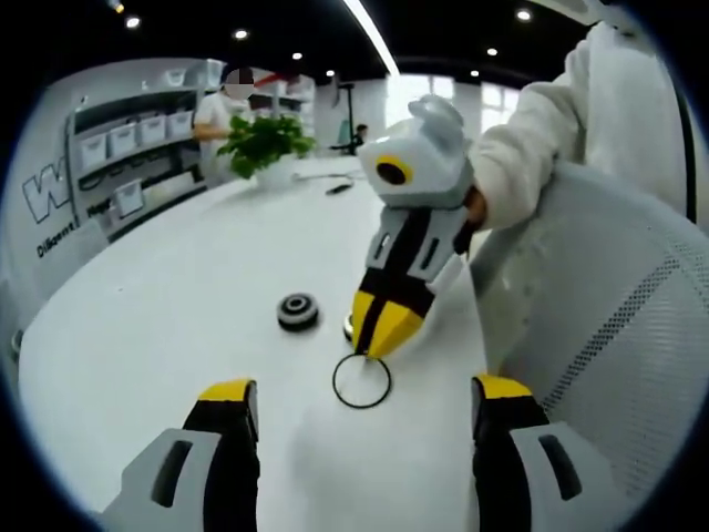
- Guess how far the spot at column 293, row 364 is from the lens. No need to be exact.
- 19 cm from the camera.
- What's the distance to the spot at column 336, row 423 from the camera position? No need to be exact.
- Maybe 14 cm.
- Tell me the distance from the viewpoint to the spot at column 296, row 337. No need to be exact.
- 21 cm, roughly.
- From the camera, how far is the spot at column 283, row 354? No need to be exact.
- Approximately 20 cm.
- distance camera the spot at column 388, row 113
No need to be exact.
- Close to 375 cm.
